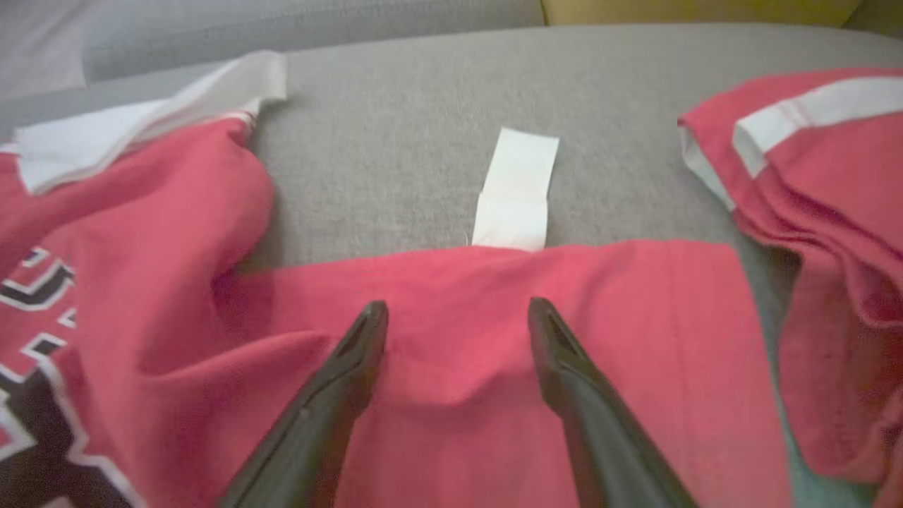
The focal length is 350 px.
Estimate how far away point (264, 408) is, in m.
0.10
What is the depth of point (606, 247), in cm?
11.9
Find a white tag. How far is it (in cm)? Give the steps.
Pixel: (516, 190)
Opposite edges: (483, 185), (546, 194)
Size in pixels = √((546 − 483)² + (194 − 185)²) = 64 px
Physical size ≈ 2.6 cm
Distance from the camera = focal length × physical size / size in pixels = 350 × 2.6 / 64 = 14.2 cm
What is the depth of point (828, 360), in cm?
9.4
